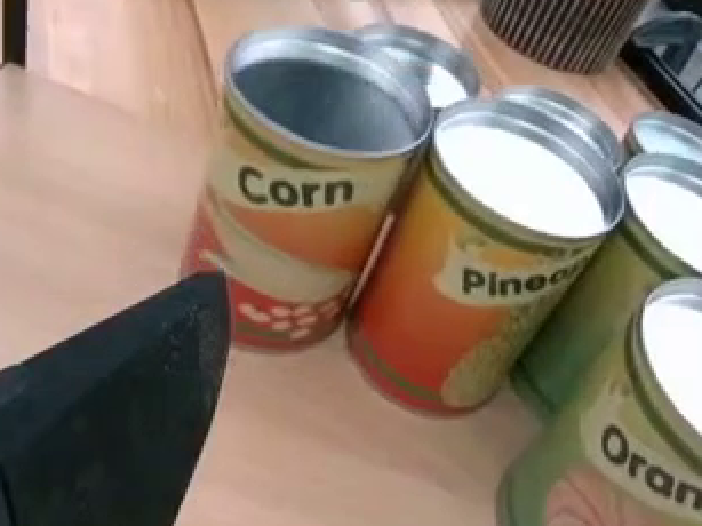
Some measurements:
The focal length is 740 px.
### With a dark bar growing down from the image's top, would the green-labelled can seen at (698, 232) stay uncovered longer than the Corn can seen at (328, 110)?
yes

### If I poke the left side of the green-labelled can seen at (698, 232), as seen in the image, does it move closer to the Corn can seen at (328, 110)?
no

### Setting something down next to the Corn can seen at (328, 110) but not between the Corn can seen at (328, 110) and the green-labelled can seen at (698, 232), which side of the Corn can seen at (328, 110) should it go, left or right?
left

